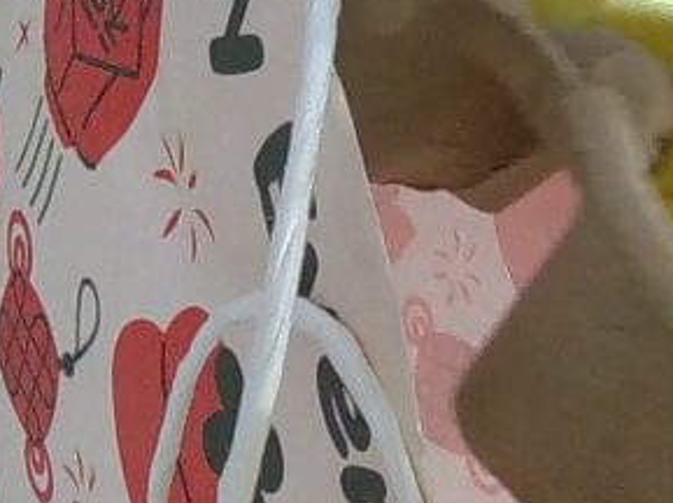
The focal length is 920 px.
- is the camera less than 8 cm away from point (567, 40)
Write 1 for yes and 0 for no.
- 0
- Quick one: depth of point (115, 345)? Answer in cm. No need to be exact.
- about 16 cm
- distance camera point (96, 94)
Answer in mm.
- about 160 mm
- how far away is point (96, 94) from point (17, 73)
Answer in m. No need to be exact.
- about 0.04 m
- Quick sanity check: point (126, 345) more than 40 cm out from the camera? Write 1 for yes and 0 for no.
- 0
